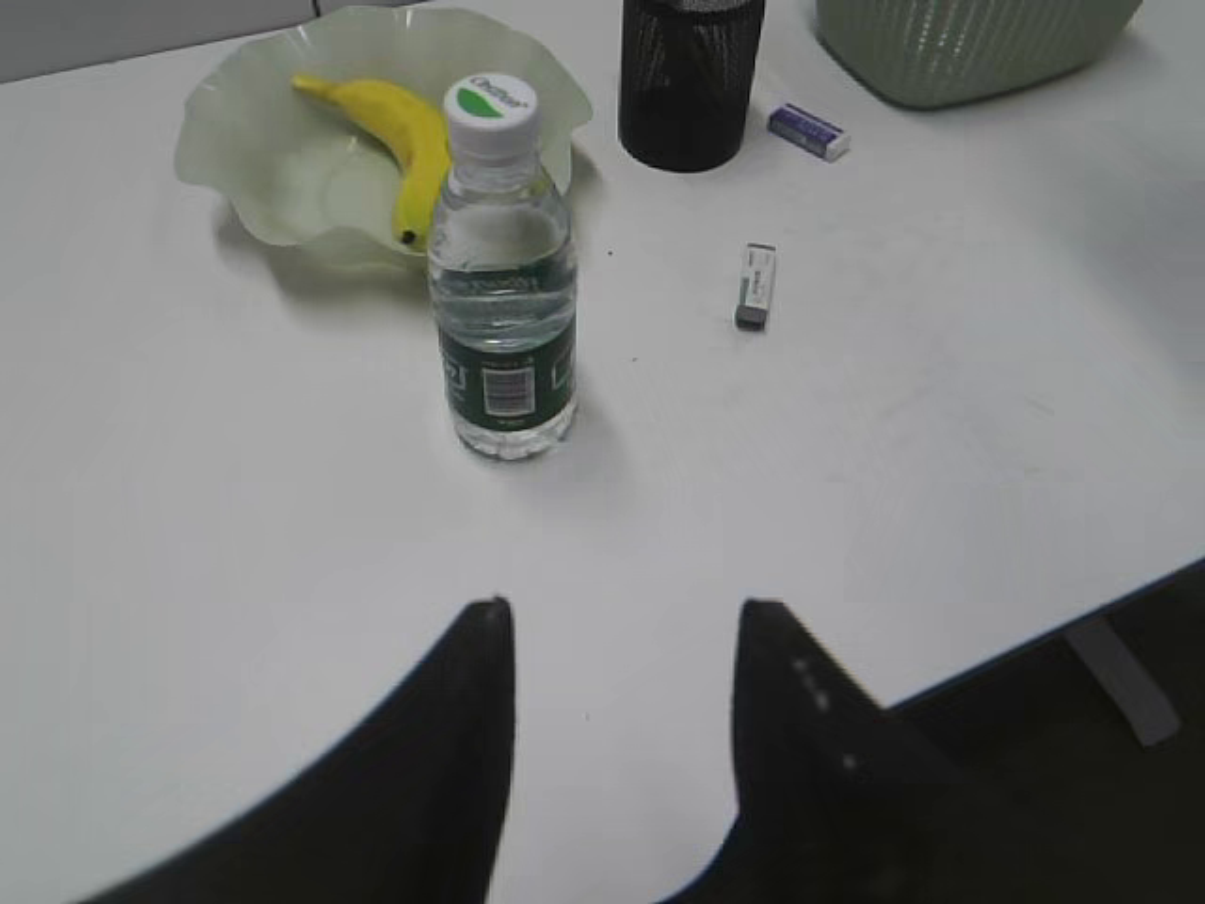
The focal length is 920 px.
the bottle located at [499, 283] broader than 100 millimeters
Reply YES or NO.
NO
